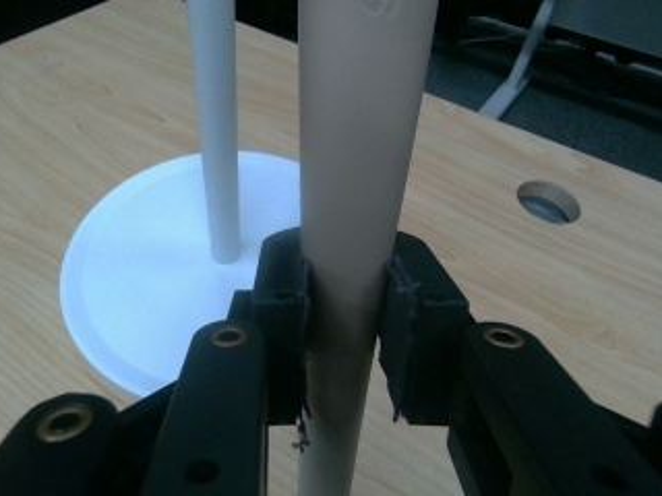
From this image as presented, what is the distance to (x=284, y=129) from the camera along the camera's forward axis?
1.325ft

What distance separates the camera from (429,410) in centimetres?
8.3

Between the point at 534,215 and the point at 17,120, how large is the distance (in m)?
0.452

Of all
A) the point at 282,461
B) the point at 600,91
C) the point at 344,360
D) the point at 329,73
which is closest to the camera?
the point at 329,73

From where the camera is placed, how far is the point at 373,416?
0.810 feet

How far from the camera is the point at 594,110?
1614 millimetres

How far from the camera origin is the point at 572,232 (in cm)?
35.4

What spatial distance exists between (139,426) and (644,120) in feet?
6.352

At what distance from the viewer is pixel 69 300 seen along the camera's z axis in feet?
0.844

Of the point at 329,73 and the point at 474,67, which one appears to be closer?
the point at 329,73

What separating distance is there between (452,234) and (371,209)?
0.275 metres

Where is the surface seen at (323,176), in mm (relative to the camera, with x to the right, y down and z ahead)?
(-1, -12, 75)

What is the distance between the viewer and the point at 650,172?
142.3cm

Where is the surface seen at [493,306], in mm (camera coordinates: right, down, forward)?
(105, 38, 302)

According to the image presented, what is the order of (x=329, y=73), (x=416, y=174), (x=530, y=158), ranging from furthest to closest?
(x=530, y=158) > (x=416, y=174) > (x=329, y=73)

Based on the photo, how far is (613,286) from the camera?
32.4cm

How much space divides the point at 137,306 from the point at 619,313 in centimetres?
30.9

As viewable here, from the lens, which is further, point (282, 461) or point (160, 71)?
point (160, 71)

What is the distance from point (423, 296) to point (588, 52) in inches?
84.06

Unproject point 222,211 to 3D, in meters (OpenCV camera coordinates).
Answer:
(-0.064, -0.021, 0.261)

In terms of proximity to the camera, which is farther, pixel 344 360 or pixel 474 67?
pixel 474 67

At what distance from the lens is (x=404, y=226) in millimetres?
341

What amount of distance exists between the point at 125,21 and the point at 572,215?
51.6 cm
